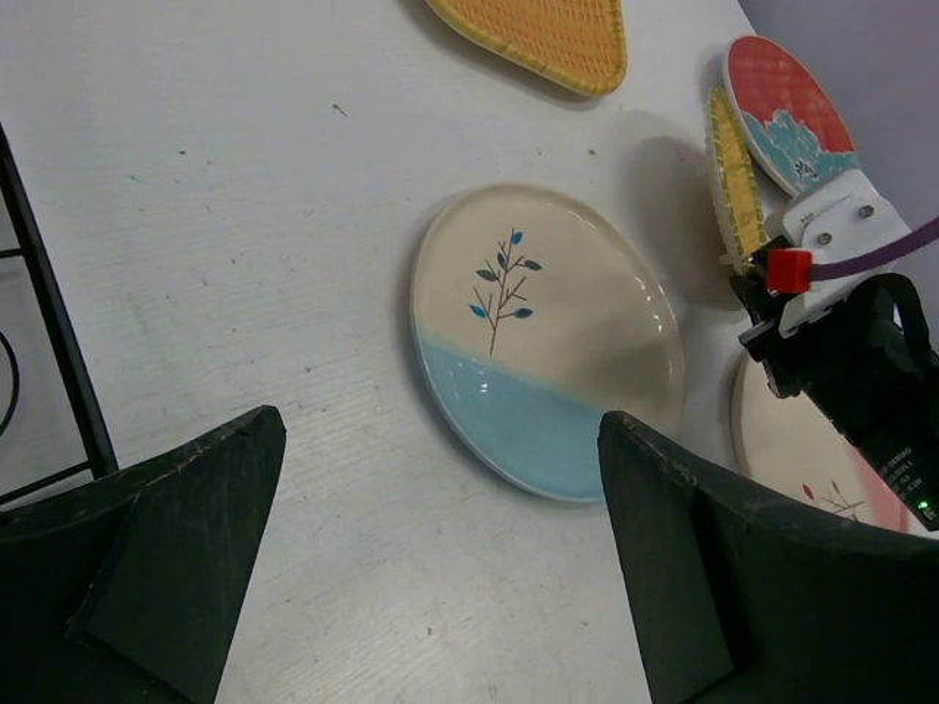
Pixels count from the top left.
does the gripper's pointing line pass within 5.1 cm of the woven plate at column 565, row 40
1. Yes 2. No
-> 2. No
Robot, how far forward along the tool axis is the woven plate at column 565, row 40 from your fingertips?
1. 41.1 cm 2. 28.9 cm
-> 1. 41.1 cm
